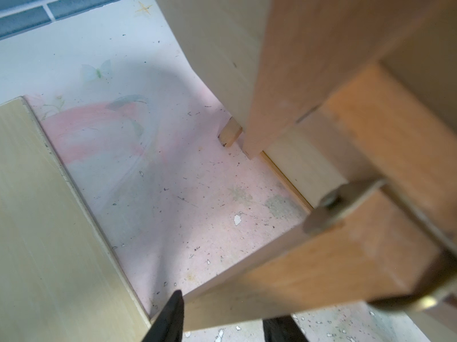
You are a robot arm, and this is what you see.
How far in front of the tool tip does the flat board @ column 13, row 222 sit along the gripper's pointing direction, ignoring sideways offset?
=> Estimated 107 mm.
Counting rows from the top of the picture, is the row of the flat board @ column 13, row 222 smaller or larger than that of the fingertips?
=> The row number is smaller for the flat board @ column 13, row 222.
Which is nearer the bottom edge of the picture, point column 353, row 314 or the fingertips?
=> Point column 353, row 314 is closer to the bottom edge than the fingertips.
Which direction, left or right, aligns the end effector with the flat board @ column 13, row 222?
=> The flat board @ column 13, row 222? left.
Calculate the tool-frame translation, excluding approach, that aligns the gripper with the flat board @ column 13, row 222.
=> It's 228 mm left and 41 mm down in the gripper's frame.
